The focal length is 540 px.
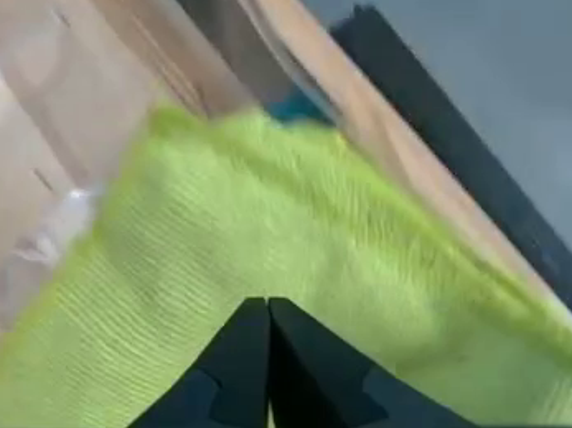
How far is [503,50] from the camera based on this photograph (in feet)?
3.586

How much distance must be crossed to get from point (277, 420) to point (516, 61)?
113.7 centimetres

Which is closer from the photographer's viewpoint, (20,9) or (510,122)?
(20,9)

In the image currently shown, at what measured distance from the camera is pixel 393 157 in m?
0.246

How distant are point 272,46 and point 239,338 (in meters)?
0.198

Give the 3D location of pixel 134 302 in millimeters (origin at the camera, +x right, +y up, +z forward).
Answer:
(-44, -26, 150)

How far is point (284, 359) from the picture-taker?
8.5 centimetres

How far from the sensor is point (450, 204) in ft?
0.793

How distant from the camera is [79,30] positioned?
258 millimetres

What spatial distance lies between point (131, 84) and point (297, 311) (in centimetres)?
18.9

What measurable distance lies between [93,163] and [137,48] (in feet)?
0.199

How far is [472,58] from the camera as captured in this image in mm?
1085

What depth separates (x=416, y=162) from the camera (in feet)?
0.806

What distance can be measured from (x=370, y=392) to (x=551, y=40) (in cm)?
119.9

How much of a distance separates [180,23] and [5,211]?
0.124 metres

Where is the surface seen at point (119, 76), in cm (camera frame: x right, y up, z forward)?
(-8.1, 6.7, 25.3)

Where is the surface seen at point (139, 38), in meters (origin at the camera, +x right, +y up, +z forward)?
(-0.072, 0.086, 0.256)

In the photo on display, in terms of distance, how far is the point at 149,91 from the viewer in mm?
251

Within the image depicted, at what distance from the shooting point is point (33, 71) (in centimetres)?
25.3
